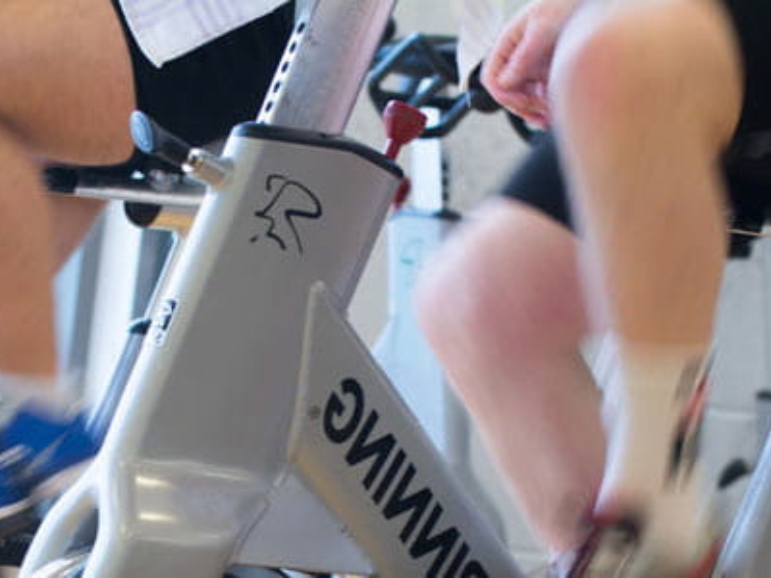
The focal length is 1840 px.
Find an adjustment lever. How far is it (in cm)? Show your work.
Location: (401, 137)
Edge pixels: (399, 207), (401, 103)
Size in the image = sqrt((401 - 399)^2 + (207 - 103)^2) = 104 px
Actual size ≈ 12.2 cm
Distance from the camera = focal length * actual size / size in the image = 1840 * 12.2 / 104 = 215.8 cm
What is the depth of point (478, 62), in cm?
234.7
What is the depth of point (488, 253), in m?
2.273
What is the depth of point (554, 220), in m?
2.267
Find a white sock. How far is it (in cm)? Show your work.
Location: (658, 447)
Edge pixels: (650, 345), (675, 565)
Size in the image = sqrt((675 - 650)^2 + (565 - 345)^2) = 221 px
Actual size ≈ 23.0 cm
Distance from the camera = focal length * actual size / size in the image = 1840 * 23.0 / 221 = 191.5 cm
